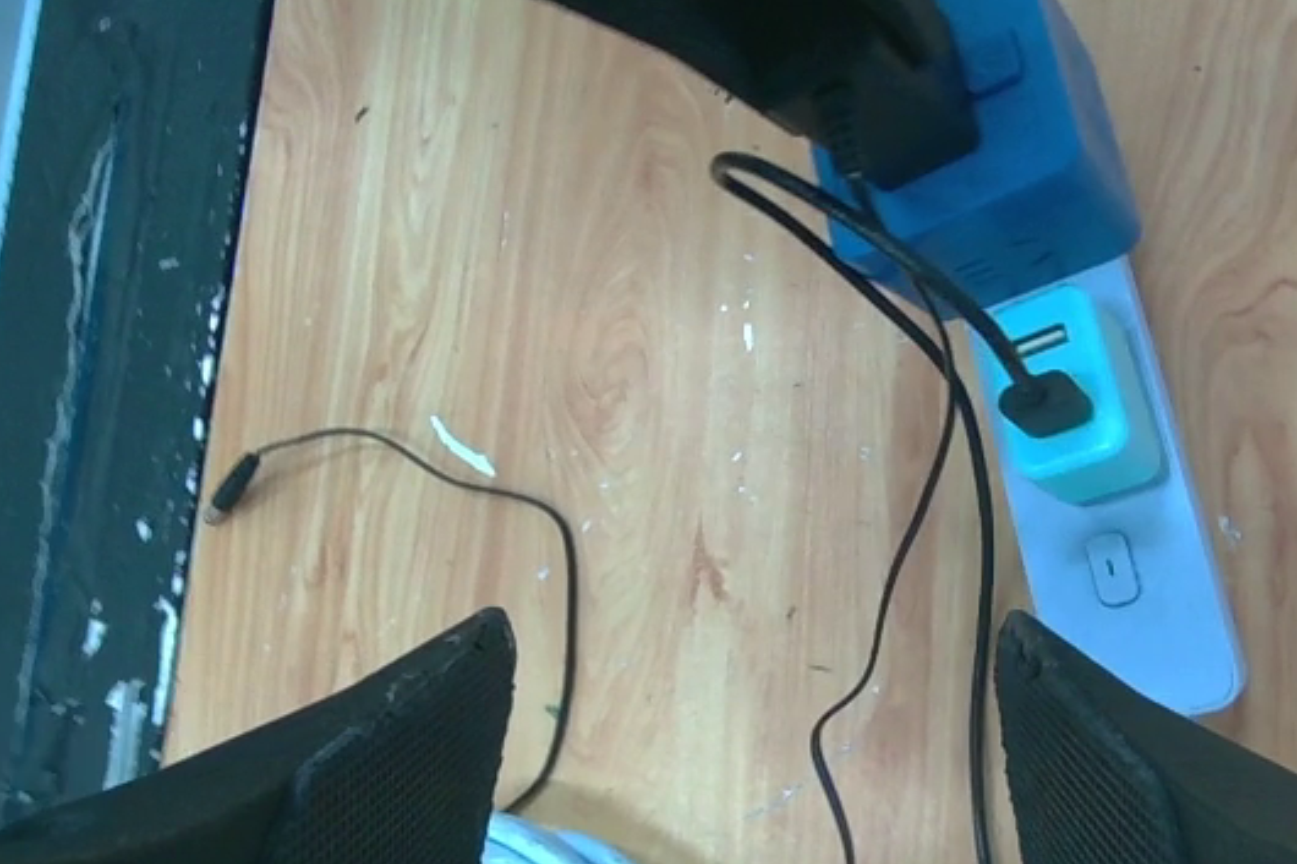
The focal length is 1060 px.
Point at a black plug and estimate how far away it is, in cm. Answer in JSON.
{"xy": [1043, 402], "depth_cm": 21.3}
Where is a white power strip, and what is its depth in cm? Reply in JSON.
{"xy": [1124, 573], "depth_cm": 25.8}
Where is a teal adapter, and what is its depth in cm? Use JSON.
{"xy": [1102, 458], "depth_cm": 21.9}
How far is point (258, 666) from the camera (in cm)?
36.7
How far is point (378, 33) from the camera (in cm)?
39.9
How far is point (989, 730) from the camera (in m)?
0.29
